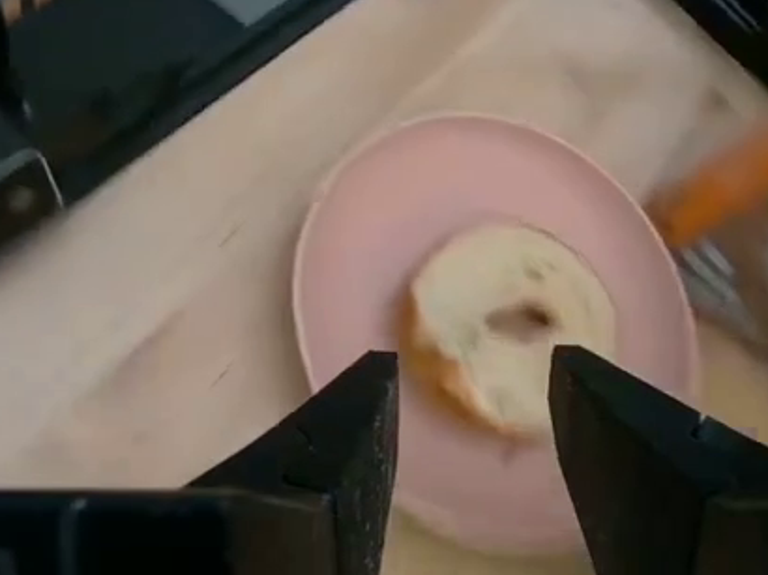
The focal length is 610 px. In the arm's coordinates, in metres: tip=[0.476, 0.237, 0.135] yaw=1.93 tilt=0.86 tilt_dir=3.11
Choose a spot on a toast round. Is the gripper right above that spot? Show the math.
Toast round: pixel (514, 323)
Going straight down, the gripper lands at: (300, 445)
Gap right in the image ≈ 0.080 m
Gap up in the image ≈ 0.051 m
Image right, in the arm's axes = (cos(yaw), sin(yaw)) = (cos(1.93), sin(1.93)) = (-0.352, 0.936)
Image up, in the arm's axes = (-sin(yaw), cos(yaw)) = (-0.936, -0.352)
Move = gap right × image right + gap up × image up = 0.080 × (-0.352, 0.936) + 0.051 × (-0.936, -0.352) = (-0.076, 0.057) m
Target = tip + move = (0.476, 0.237) + (-0.076, 0.057) = (0.400, 0.294) m
Distance to move = √((-0.076)² + 0.057²) = 0.095 m
Lined up (within 0.02 m)? 0.095 ≥ 0.02, so no
